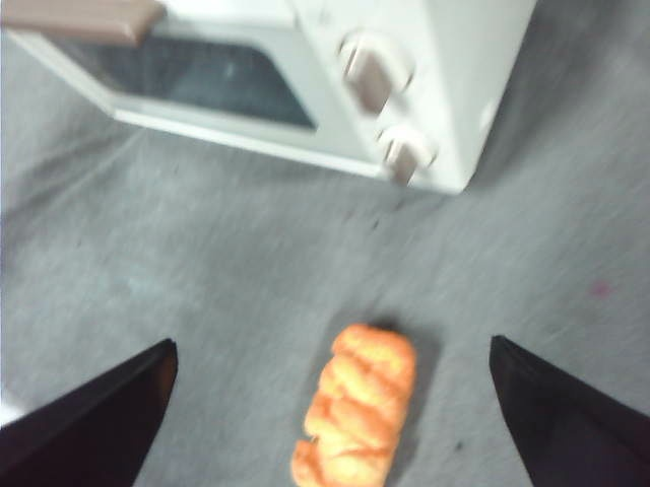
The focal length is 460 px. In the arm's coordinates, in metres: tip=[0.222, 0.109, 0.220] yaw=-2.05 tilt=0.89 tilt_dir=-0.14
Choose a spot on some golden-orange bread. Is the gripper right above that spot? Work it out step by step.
Golden-orange bread: at (355, 416)
Where the gripper would land: (451, 418)
Offset right in the image ≈ -0.050 m
Offset up in the image ≈ -0.001 m
Image right, in the arm's axes = (cos(yaw), sin(yaw)) = (cos(-2.05), sin(-2.05)) = (-0.461, -0.887)
Image up, in the arm's axes = (-sin(yaw), cos(yaw)) = (0.887, -0.461)
Move = offset right * image right + offset up * image up = -0.050 * (-0.461, -0.887) + (-0.001) * (0.887, -0.461) = (0.022, 0.045) m
New position = tip + move = (0.222, 0.109) + (0.022, 0.045) = (0.244, 0.154) m
Length of the move = sqrt(0.022^2 + 0.045^2) = 0.050 m
Lined up (within 0.02 m)? 0.050 >= 0.02, so no
